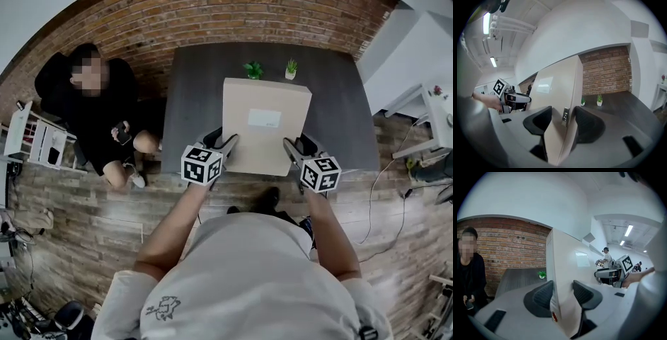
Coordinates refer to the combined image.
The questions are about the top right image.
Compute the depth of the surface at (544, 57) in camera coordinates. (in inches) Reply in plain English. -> In camera coordinates, the surface at (544, 57) has a depth of 37.6 in.
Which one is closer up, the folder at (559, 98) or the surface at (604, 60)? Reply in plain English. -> Comparing how far the folder at (559, 98) and the surface at (604, 60) are from the camera, the nearer is the folder at (559, 98).
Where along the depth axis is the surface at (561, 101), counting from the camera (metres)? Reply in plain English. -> The z-distance from the camera to the surface at (561, 101) is 0.101 m.
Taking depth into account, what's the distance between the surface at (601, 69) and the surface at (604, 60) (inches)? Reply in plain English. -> As the crow flies, the surface at (601, 69) to the surface at (604, 60) is 5.0 in.
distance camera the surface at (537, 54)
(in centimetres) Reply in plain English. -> The surface at (537, 54) lies at roughly 105.2 cm from the camera.
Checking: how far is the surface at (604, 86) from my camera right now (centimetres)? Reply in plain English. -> Measured from the camera, the surface at (604, 86) is 63.0 cm away.
